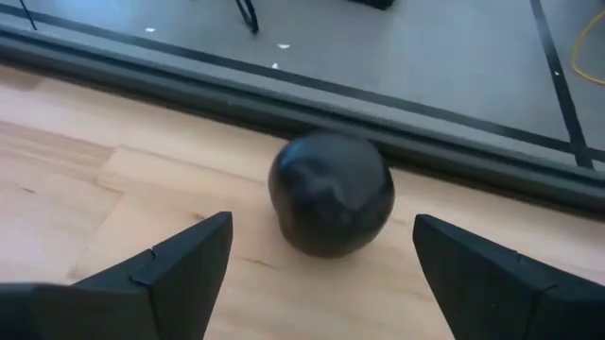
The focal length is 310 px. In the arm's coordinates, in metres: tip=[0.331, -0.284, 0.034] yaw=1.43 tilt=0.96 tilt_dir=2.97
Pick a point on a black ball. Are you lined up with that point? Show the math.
Black ball: pixel (332, 193)
Where the gripper would land, going straight down: (323, 246)
Offset right in the picture ≈ 0.003 m
Offset up in the picture ≈ 0.016 m
Picture right, in the arm's axes = (cos(yaw), sin(yaw)) = (cos(1.43), sin(1.43)) = (0.140, 0.990)
Picture up, in the arm's axes = (-sin(yaw), cos(yaw)) = (-0.990, 0.140)
Move = offset right * picture right + offset up * picture up = 0.003 * (0.140, 0.990) + 0.016 * (-0.990, 0.140) = (-0.015, 0.005) m
Target = tip + move = (0.331, -0.284) + (-0.015, 0.005) = (0.316, -0.279) m
Length of the move = sqrt((-0.015)^2 + 0.005^2) = 0.016 m
Lined up (within 0.02 m)? 0.016 < 0.02, so yes
